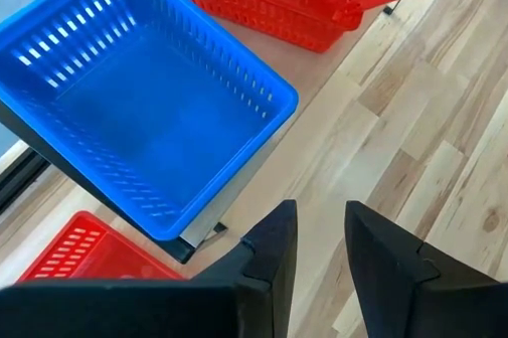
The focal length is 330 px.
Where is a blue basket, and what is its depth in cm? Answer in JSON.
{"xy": [134, 107], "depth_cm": 23.5}
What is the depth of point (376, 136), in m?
0.431
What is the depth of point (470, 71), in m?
0.480
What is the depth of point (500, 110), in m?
0.471
